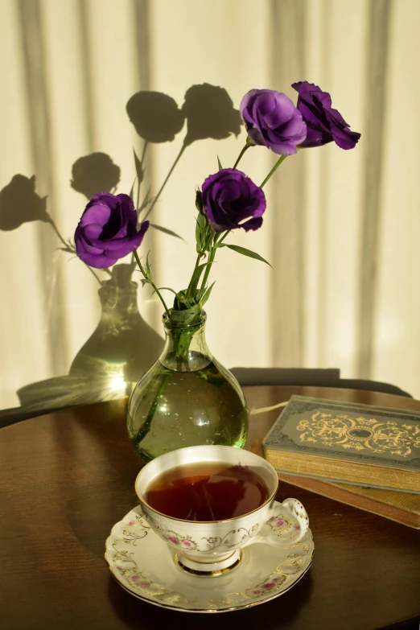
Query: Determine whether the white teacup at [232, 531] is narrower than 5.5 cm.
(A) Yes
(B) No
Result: (B) No
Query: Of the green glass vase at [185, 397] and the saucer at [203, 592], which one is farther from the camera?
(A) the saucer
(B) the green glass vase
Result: (B) the green glass vase
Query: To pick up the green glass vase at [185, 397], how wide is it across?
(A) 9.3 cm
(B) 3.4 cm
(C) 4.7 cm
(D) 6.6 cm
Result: (A) 9.3 cm
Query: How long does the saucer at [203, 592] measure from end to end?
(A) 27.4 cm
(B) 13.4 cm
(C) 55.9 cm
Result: (B) 13.4 cm
